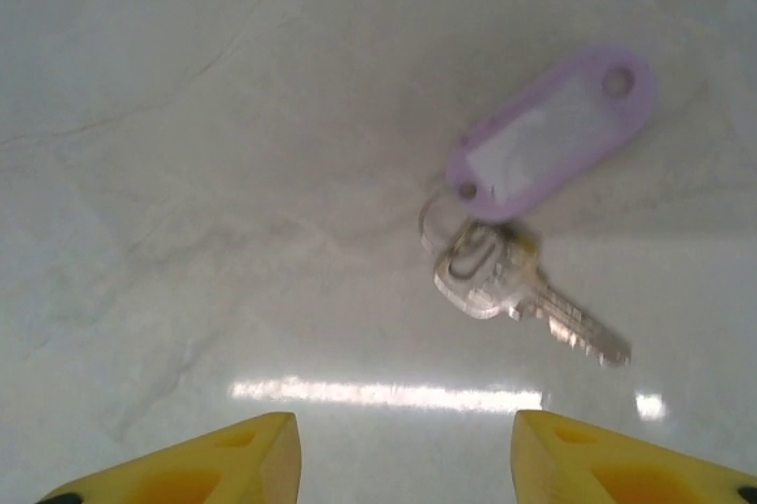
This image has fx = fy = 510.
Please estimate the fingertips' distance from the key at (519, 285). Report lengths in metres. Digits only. 0.052
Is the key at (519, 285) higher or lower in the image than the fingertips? higher
